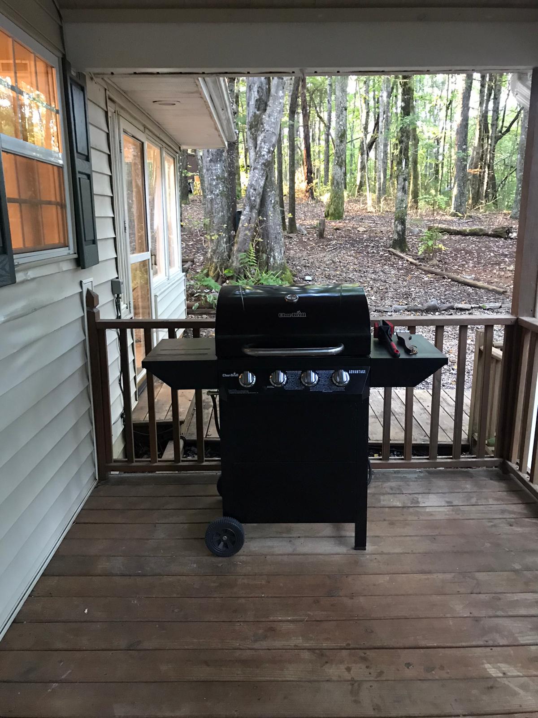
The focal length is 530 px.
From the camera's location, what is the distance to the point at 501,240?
528 inches

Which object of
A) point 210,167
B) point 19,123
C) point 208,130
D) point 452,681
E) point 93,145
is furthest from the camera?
point 210,167

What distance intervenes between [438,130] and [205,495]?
28.4 metres

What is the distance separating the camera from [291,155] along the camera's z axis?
17438 mm

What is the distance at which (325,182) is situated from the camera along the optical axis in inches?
1003

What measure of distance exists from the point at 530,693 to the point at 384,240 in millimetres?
13336

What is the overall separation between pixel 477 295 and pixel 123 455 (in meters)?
7.99

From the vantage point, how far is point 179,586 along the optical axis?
2.27 m

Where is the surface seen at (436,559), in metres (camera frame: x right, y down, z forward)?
(0.77, 0.92, 2.44)

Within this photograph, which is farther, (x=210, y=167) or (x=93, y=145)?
(x=210, y=167)

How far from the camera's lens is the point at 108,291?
361 cm

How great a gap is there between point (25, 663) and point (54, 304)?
150 centimetres

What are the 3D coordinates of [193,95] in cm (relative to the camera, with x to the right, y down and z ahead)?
(-58, -201, 405)

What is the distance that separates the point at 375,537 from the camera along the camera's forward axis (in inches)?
103

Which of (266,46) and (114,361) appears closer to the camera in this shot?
(266,46)

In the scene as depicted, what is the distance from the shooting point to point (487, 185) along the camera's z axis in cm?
1856

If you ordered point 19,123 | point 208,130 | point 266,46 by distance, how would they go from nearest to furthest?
point 19,123 < point 266,46 < point 208,130

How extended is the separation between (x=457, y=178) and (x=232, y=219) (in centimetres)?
1045

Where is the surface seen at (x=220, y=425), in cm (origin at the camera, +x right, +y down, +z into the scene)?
(-23, 31, 248)

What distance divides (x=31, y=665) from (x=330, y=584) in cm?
118

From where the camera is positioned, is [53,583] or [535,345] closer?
[53,583]

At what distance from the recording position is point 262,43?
2768mm

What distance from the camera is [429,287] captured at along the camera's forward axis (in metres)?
10.6
